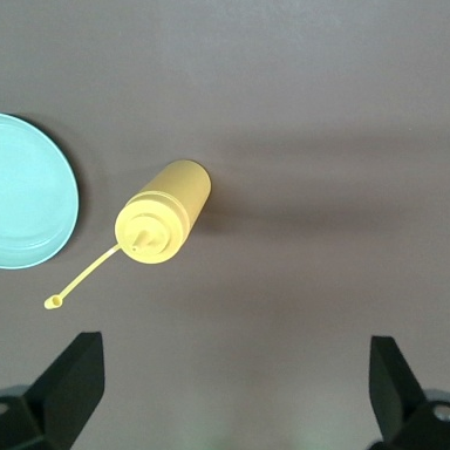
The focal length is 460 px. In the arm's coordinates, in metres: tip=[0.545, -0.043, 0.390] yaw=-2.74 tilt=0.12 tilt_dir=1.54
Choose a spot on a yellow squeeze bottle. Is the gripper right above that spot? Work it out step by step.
Yellow squeeze bottle: pixel (155, 222)
Going straight down, the gripper lands at: (275, 155)
Gap right in the image ≈ -0.098 m
Gap up in the image ≈ -0.027 m
Image right, in the arm's axes = (cos(yaw), sin(yaw)) = (cos(-2.74), sin(-2.74)) = (-0.920, -0.391)
Image up, in the arm's axes = (-sin(yaw), cos(yaw)) = (0.391, -0.920)
Move = gap right × image right + gap up × image up = -0.098 × (-0.920, -0.391) + (-0.027) × (0.391, -0.920) = (0.080, 0.063) m
Target = tip + move = (0.545, -0.043) + (0.080, 0.063) = (0.625, 0.020) m
Distance to move = √(0.080² + 0.063²) = 0.102 m
Lined up (within 0.02 m)? 0.102 ≥ 0.02, so no
